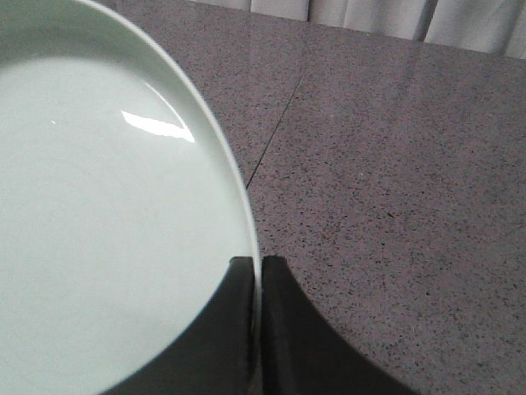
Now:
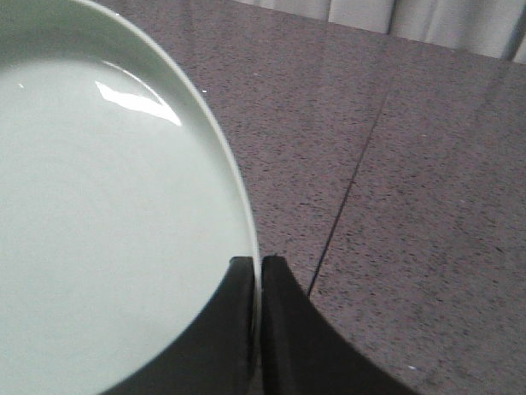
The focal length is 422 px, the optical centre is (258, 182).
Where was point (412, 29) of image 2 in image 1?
[330, 16]
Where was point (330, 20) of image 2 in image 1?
[252, 9]
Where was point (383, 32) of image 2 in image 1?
[303, 20]
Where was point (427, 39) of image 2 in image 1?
[344, 25]
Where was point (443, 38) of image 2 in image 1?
[359, 22]
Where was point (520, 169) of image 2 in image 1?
[418, 141]
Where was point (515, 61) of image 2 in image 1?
[425, 41]
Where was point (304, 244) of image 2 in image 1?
hidden
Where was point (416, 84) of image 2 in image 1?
[329, 67]
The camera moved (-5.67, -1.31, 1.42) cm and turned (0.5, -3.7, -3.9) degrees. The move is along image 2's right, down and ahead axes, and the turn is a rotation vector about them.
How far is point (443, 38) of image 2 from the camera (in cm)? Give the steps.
Match in image 1: (359, 22)
Lens distortion: small
Corrected for the turn = (359, 22) rotated by (-0.5, 3.7, 3.9) degrees = (399, 32)
Disparity in x = 399 − 443 = -44 px
Pixels from centre = 399 − 258 = 141 px
Depth = (focal length × move right − pixels from centre × move ahead) ÷ disparity = (422 × (-5.67) − 141 × 1.42) ÷ (-44) = (-2392.74 − 200.22) ÷ (-44) = -2592.96 ÷ (-44) = 58.9 cm
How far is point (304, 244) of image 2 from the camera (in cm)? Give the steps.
Match in image 1: hidden, so can't triangulate
Estimated depth ≈ 32.3 cm
